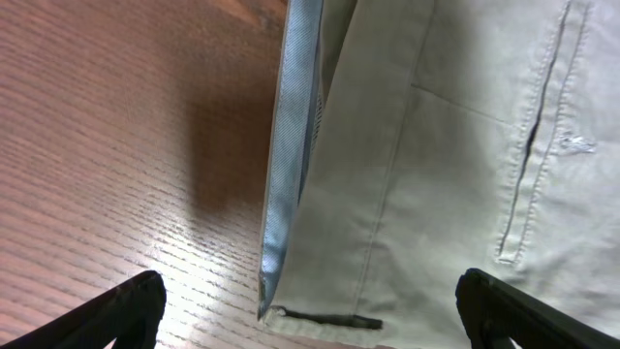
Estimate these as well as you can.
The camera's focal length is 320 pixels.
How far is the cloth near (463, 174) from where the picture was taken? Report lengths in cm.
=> 17.6 centimetres
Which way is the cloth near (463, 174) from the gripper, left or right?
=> right
